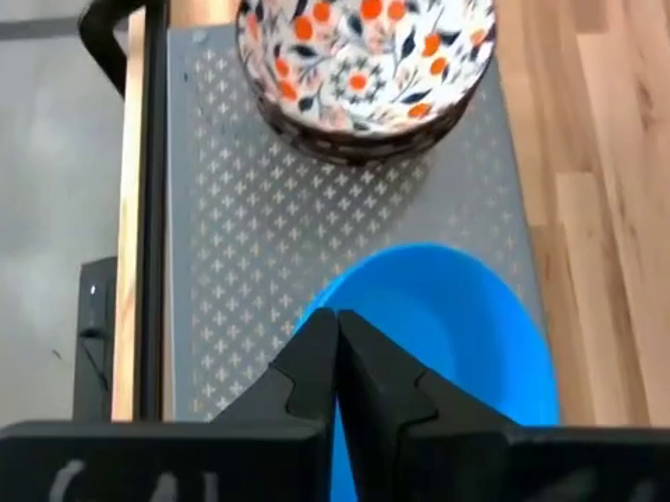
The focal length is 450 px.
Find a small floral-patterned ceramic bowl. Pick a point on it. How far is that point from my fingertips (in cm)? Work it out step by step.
Where the fingertips would meet: pixel (342, 334), depth ≈ 11.0 cm
Small floral-patterned ceramic bowl: pixel (367, 67), depth ≈ 24.2 cm
Ahead = object depth - fingertip depth = 24.2 - 11.0 = 13.2 cm
Right of the fingertips ≈ 2.6 cm
Down from the fingertips ≈ -12.0 cm
Straight-line distance = sqrt(ahead^2 + right^2 + down^2) = sqrt(13.2^2 + 2.6^2 + (-12.0)^2) = 18.0 cm
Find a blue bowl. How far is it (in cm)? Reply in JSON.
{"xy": [419, 287], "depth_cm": 21.5}
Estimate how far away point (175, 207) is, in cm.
28.5
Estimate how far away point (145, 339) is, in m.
0.397
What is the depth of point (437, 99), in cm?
21.8
